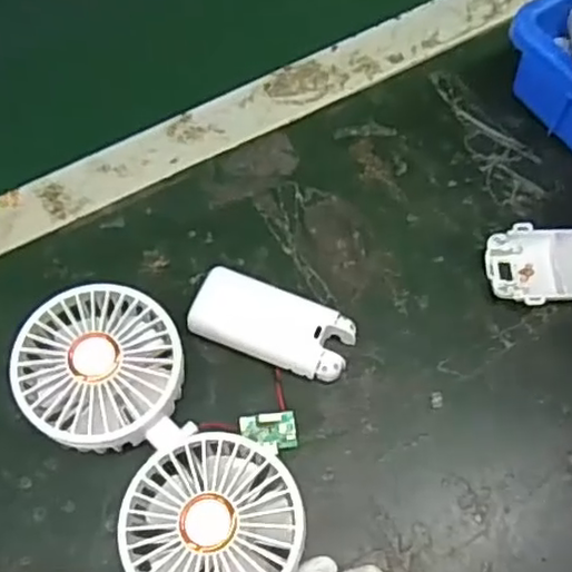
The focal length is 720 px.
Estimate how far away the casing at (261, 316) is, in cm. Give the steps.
Endpoints: (193, 301), (346, 363)
True size ≈ 9.6 cm
Size in the image = √((346 - 193)² + (363 - 301)²) = 165 px
Distance = focal length × true size / size in the image = 720 × 9.6 / 165 = 41.9 cm
